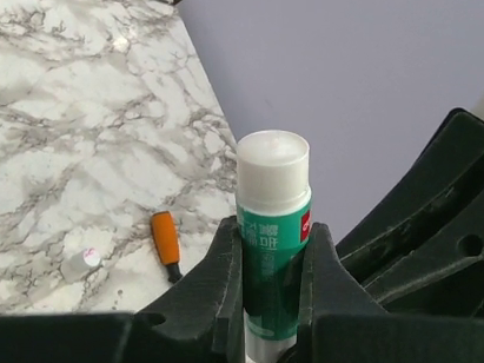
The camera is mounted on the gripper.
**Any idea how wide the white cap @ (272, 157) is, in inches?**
0.7 in

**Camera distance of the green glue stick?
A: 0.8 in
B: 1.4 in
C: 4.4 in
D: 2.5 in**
C: 4.4 in

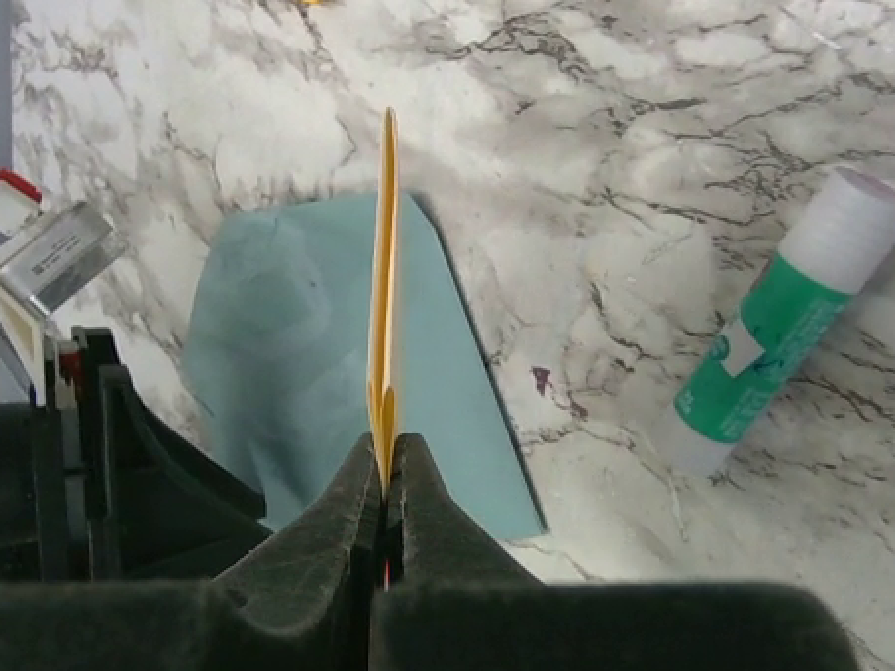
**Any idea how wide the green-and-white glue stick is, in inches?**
0.7 in

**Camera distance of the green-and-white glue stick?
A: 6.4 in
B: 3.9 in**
A: 6.4 in

